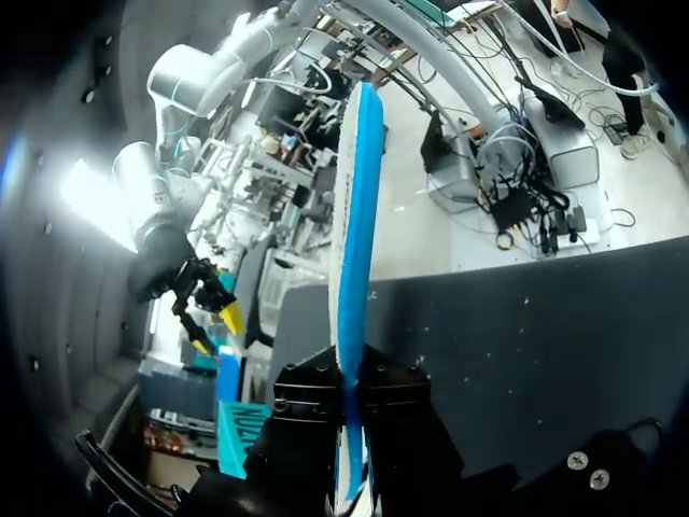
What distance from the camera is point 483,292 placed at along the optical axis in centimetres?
21.4

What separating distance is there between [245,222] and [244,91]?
345.9 cm

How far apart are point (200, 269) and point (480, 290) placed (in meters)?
0.326

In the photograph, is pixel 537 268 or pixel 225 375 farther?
pixel 225 375

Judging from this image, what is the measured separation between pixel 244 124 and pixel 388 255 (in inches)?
210.99

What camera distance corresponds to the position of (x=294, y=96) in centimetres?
153.9

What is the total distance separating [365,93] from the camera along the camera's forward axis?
6.3 cm

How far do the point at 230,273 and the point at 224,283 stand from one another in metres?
0.172

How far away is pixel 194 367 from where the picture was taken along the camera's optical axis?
1.399 metres

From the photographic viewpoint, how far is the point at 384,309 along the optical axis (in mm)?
333

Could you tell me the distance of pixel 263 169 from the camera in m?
1.882

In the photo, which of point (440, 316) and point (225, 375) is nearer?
point (440, 316)

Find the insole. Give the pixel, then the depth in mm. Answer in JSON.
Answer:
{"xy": [355, 259], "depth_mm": 72}

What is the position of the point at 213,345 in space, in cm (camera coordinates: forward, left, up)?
(29.6, 21.7, -12.7)

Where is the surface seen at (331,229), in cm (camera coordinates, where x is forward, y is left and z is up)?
(216.8, 19.3, 33.6)

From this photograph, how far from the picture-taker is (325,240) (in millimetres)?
2219

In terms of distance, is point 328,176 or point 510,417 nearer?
point 510,417

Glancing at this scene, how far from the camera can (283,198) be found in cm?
362.2
